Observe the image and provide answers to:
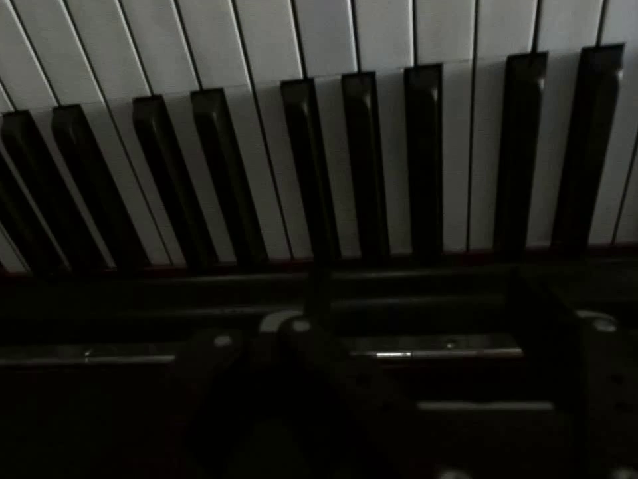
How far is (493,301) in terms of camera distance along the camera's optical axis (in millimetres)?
218

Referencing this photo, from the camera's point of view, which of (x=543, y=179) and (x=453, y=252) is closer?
(x=543, y=179)

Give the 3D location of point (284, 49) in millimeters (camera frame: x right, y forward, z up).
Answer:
(-14, 204, 79)

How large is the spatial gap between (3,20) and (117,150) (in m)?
0.068

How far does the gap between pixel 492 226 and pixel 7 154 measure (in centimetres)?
24.6

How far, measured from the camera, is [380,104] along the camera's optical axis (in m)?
0.212

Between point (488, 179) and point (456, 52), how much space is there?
60mm

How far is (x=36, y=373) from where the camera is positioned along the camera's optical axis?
0.789ft

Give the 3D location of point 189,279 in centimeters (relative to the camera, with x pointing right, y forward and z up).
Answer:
(-7.0, 26.5, -2.2)

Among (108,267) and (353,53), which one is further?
(108,267)

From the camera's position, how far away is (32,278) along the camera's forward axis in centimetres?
28.9

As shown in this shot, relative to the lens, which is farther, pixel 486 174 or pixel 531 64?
pixel 486 174

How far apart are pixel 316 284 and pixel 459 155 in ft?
0.298

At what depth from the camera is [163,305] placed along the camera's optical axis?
0.850 ft

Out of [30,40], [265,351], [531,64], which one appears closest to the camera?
[265,351]

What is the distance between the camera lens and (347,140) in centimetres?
21.7

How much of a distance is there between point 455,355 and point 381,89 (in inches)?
4.66

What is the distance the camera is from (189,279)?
0.869ft

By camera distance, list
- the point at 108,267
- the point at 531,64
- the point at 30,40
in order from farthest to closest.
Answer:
the point at 108,267 → the point at 30,40 → the point at 531,64

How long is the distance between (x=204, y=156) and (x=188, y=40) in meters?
0.049

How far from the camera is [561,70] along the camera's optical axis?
0.641ft

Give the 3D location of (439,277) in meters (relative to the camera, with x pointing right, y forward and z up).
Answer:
(0.057, 0.228, -0.018)

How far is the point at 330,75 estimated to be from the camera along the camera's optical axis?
208 mm
